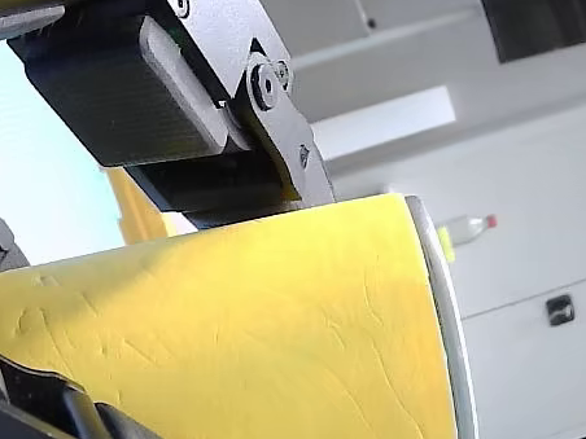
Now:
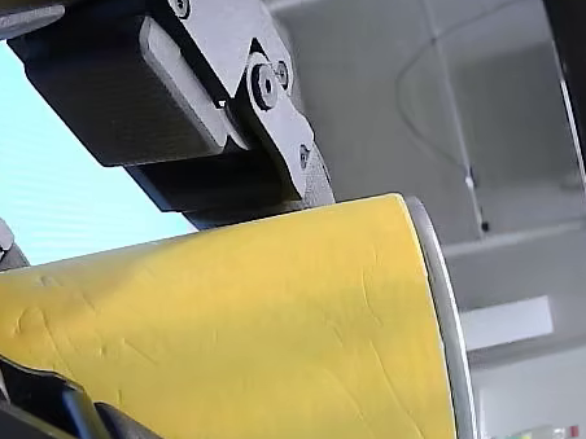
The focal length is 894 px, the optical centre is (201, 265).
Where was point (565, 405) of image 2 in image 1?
[479, 194]
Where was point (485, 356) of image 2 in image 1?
[389, 150]
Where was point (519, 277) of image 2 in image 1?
[413, 70]
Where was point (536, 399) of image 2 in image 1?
[447, 190]
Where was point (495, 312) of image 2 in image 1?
[393, 106]
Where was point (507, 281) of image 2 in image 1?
[401, 75]
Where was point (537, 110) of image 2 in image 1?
out of view
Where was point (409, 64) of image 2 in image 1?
out of view
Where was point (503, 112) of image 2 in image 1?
out of view
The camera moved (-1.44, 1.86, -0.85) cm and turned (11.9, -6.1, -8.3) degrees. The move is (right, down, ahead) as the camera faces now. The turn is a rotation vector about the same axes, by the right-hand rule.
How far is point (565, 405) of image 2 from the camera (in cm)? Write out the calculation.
Same point in image 1: (479, 194)
Lens distortion: too large to triangulate
Depth ≈ 219.7 cm
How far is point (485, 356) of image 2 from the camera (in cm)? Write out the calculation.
Same point in image 1: (389, 150)
Lens distortion: too large to triangulate
Depth ≈ 241.1 cm
